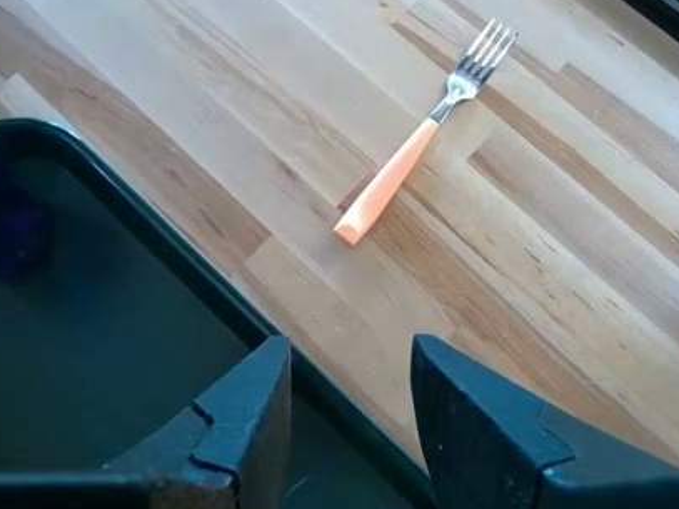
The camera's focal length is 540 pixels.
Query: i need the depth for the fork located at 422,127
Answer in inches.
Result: 15.8 inches.
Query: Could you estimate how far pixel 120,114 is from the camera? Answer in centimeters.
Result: 39.6 centimeters.
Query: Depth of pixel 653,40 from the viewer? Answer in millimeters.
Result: 430 millimeters.
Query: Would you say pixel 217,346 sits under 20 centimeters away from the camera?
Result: No.
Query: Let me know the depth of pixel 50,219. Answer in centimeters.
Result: 37.3 centimeters.
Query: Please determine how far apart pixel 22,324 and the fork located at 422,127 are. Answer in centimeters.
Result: 31.6 centimeters.
